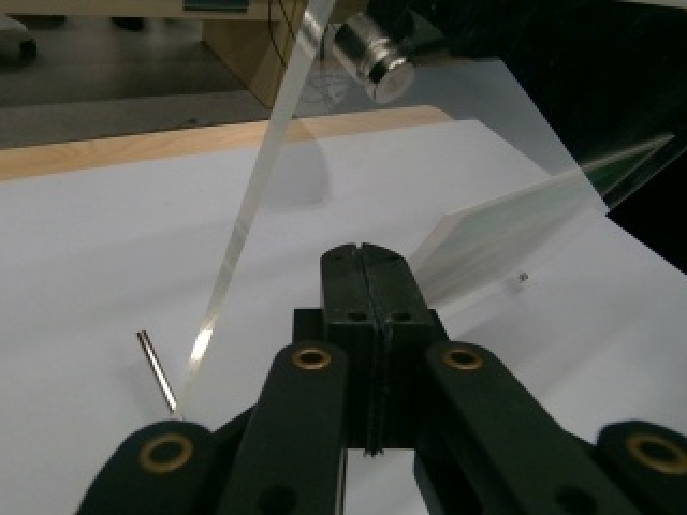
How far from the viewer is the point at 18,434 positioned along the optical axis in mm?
217

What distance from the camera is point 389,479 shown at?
0.863 ft

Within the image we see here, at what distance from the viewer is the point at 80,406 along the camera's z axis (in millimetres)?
236

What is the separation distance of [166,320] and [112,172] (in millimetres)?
154

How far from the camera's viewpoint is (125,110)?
4.724 feet

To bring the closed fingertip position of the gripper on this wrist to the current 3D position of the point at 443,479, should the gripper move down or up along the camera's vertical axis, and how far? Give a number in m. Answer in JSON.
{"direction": "down", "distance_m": 0.026}

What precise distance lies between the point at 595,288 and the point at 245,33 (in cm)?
159.7

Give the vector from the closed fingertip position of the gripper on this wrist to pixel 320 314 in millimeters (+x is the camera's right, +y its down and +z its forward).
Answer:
(-6, 4, -22)

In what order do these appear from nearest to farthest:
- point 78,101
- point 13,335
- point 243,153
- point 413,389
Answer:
point 413,389
point 13,335
point 243,153
point 78,101

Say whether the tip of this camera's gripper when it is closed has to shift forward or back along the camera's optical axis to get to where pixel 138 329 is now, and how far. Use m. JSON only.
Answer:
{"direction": "forward", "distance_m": 0.164}

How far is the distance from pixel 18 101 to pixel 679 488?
66.26 inches

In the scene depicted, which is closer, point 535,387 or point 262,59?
point 535,387

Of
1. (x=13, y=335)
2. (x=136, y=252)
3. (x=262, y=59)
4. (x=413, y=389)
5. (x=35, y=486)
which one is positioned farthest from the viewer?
(x=262, y=59)

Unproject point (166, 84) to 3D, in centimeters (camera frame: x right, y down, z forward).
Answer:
(-63.2, -61.6, 161.5)

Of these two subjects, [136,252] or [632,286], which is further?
[632,286]

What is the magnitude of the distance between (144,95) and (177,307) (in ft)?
4.831

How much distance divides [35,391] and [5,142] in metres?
1.274

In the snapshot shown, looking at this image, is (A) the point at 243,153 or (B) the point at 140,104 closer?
(A) the point at 243,153

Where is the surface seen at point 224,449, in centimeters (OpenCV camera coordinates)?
(-1.6, 2.6, 6.2)

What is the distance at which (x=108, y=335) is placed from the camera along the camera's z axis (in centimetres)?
26.9

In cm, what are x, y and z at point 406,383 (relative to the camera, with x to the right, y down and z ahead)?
(1.1, 2.2, 8.1)

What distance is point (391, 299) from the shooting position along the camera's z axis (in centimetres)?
8.9

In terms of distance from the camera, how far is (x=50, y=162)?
0.378 meters

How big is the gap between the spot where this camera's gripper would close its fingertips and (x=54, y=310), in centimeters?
23.6

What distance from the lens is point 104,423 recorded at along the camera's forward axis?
9.22 inches

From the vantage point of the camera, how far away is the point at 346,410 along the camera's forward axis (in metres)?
0.066

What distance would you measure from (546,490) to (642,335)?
0.445 m
